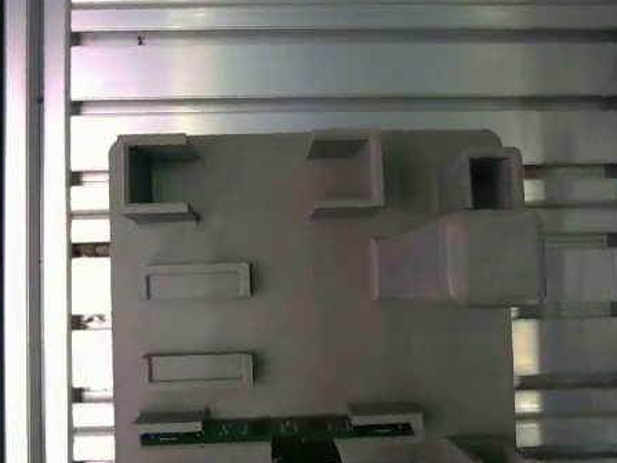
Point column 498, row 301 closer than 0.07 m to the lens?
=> no
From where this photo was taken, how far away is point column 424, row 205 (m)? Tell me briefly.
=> Looks like 0.306 m.
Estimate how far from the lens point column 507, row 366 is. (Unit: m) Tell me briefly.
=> Roughly 0.306 m.
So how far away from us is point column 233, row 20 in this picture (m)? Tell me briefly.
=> Approximately 0.312 m.
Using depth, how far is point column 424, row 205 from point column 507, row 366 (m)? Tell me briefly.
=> Best guess: 0.100 m.
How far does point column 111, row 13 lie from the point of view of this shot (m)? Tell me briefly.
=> Point column 111, row 13 sits about 0.306 m away.
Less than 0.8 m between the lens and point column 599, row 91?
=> yes
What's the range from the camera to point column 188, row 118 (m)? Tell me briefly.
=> 0.305 m.
